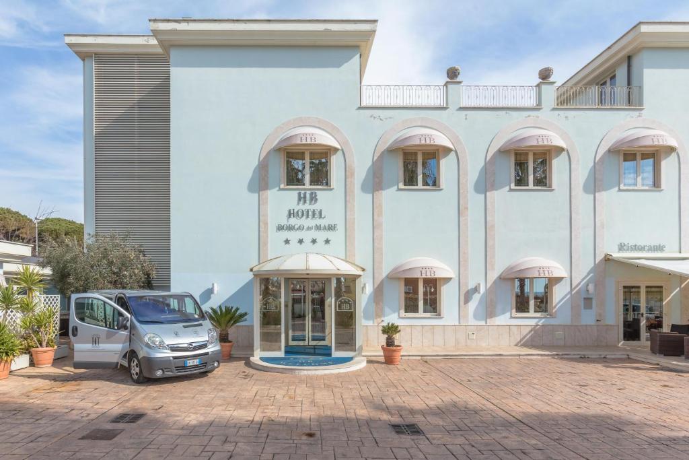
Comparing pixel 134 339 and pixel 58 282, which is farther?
pixel 58 282

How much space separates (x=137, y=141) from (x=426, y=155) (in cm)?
1143

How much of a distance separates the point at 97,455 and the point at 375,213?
403 inches

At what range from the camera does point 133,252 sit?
14.5 m

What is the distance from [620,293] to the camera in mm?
14508

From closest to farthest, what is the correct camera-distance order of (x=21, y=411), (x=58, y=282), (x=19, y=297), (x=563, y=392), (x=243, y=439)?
(x=243, y=439) < (x=21, y=411) < (x=563, y=392) < (x=19, y=297) < (x=58, y=282)

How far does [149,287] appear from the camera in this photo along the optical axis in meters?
15.1

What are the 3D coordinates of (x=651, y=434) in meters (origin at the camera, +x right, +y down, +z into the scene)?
(5.14, 3.41, 7.00)

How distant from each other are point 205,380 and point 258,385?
1.40m

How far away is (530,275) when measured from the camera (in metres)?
13.9

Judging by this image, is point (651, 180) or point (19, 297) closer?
point (19, 297)

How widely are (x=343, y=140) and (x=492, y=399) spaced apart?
9.32 m

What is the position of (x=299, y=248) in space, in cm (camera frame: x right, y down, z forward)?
(-156, 62, 1438)

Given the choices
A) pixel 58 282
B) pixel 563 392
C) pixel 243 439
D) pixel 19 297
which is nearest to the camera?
pixel 243 439

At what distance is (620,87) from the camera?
1552 cm

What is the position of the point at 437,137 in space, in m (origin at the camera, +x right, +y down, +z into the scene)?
(3.11, -3.10, 14.07)

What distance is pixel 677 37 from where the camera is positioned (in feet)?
47.8

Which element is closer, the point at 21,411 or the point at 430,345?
the point at 21,411

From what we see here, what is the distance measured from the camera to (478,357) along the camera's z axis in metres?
13.1

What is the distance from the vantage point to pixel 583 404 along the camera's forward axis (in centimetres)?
861

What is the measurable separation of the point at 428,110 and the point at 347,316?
767 cm

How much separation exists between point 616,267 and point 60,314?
67.1 ft

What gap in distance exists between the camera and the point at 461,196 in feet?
47.8
